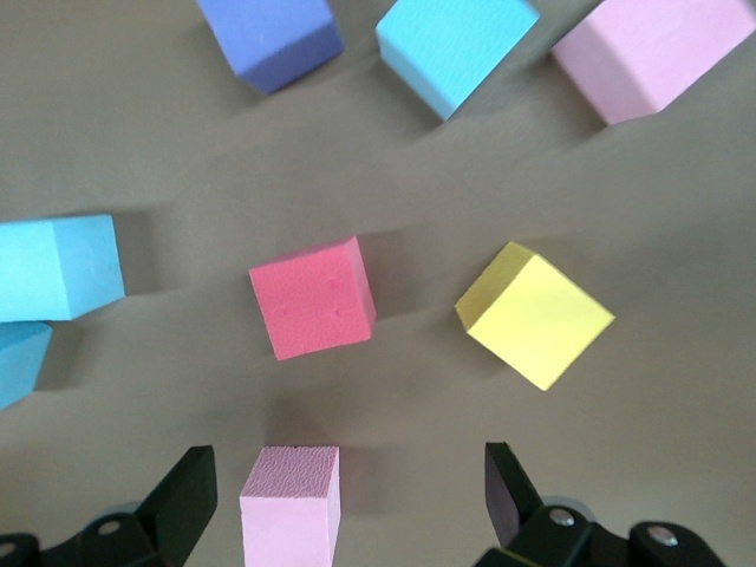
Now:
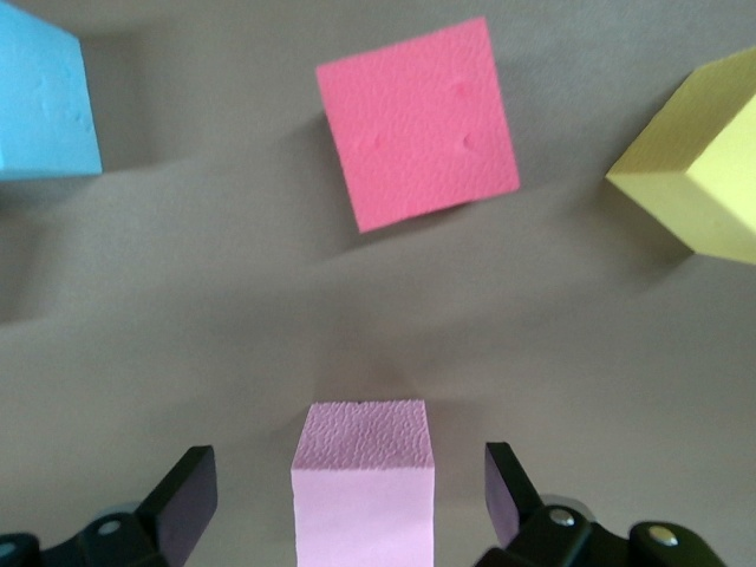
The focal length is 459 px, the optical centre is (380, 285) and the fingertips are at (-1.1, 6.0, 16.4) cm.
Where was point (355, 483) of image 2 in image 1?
[279, 506]
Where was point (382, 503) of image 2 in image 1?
[296, 520]
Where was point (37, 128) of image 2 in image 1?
[87, 285]
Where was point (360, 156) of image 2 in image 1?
[275, 319]
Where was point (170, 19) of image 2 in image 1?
[166, 204]
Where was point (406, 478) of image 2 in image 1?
[310, 505]
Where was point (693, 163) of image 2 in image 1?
[474, 324]
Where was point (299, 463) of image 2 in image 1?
[245, 492]
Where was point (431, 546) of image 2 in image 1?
[328, 548]
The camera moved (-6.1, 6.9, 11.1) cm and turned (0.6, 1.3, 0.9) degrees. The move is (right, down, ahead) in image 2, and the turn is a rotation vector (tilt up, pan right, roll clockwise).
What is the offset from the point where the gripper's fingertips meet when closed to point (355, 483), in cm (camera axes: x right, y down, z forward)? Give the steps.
Same point in image 1: (279, 506)
Lens distortion: small
Without the rotation = (279, 506) rotated by (-0.6, -1.3, -0.9) degrees = (271, 515)
Parallax in x = 271 - 355 = -84 px
Pixels from centre = 271 - 380 = -109 px
Depth = (focal length * move right - pixels from centre * move ahead) / parallax = (459 * (-6.1) - (-109) * 11.1) / (-84) = (-2799.9 - (-1209.9)) / (-84) = -1590 / (-84) = 18.9 cm
Right of the camera = (x - centre x) * depth / focal length = (355 - 380) * 18.9 / 459 = -1.0 cm
Down from the camera = (y - centre y) * depth / focal length = (483 - 285) * 18.9 / 459 = 8.2 cm
From the fingertips = (right, down, depth) - fingertips = (-1.0, 8.2, 18.9) - (-1.1, 6.0, 16.4) = (0.1, 2.2, 2.5) cm
Is that point where the fingertips would close? no
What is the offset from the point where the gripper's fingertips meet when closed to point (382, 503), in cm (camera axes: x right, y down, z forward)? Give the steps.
Same point in image 1: (296, 520)
Lens distortion: small
Without the rotation = (296, 520) rotated by (-0.6, -1.3, -0.9) degrees = (288, 529)
Parallax in x = 288 - 382 = -94 px
Pixels from centre = 288 - 380 = -92 px
Depth = (focal length * move right - pixels from centre * move ahead) / parallax = (459 * (-6.1) - (-92) * 11.1) / (-94) = (-2799.9 - (-1021.2)) / (-94) = -1778.7 / (-94) = 18.9 cm
Right of the camera = (x - centre x) * depth / focal length = (382 - 380) * 18.9 / 459 = 0.1 cm
Down from the camera = (y - centre y) * depth / focal length = (503 - 285) * 18.9 / 459 = 9.0 cm
From the fingertips = (right, down, depth) - fingertips = (0.1, 9.0, 18.9) - (-1.1, 6.0, 16.4) = (1.2, 3.0, 2.5) cm
Is that point where the fingertips would close? no
